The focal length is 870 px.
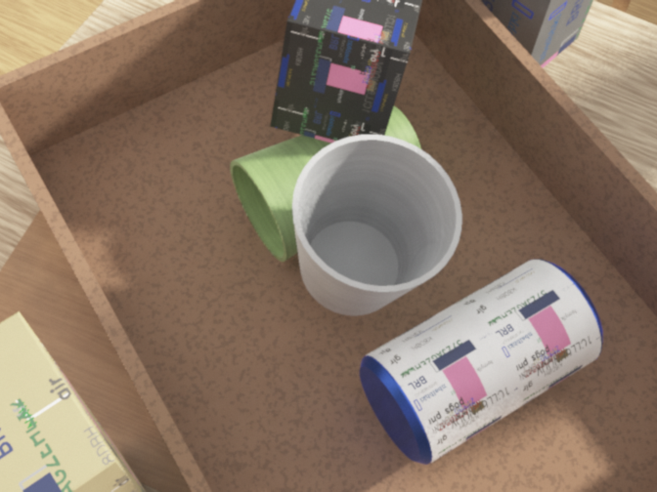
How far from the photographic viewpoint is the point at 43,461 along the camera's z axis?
11.42 inches

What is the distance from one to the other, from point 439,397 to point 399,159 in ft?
0.41

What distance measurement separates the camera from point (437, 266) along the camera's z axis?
16.77 inches

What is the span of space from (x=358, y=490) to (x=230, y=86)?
0.955 ft

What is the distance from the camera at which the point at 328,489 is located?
482 mm

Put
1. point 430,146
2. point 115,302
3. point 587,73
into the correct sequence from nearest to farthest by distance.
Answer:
1. point 115,302
2. point 430,146
3. point 587,73

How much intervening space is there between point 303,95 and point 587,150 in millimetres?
172

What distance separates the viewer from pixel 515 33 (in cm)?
58.7

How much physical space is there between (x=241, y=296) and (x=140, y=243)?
0.247ft

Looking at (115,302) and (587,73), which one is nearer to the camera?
(115,302)

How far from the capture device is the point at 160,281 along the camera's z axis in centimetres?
53.8

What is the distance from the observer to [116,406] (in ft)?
1.65

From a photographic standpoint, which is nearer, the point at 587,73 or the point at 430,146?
the point at 430,146

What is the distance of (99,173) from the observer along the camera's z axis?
573 millimetres

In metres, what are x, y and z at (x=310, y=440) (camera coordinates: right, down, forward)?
(-0.010, 0.111, 0.494)

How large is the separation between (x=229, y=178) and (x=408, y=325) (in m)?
0.15

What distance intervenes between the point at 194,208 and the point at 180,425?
0.14m

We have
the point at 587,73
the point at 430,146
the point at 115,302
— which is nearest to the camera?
the point at 115,302

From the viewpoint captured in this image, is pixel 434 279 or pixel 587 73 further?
pixel 587 73

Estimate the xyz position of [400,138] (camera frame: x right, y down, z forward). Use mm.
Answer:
(43, -65, 524)

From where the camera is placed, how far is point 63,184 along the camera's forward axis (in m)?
0.57

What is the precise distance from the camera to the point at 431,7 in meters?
0.60

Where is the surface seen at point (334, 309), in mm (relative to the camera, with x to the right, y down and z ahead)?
(4, 36, 489)
